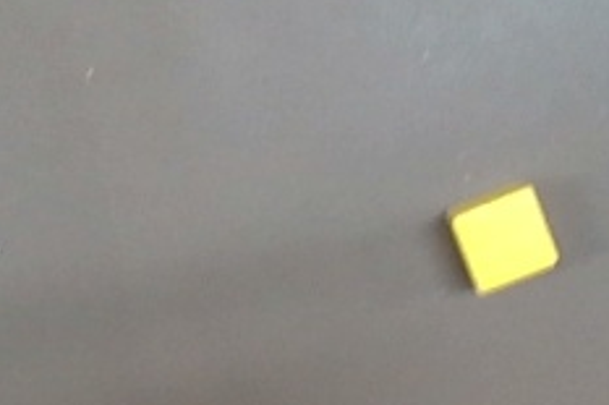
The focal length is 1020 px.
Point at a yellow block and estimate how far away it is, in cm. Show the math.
Location: (505, 239)
Opposite edges: (460, 255), (546, 223)
Apparent size = sqrt((546 - 460)**2 + (255 - 223)**2) = 92 px
Physical size ~ 5.8 cm
Distance from the camera = focal length * physical size / apparent size = 1020 * 5.8 / 92 = 64.3 cm
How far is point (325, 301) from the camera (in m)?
0.677
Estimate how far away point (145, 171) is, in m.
0.671
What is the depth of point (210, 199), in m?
0.671
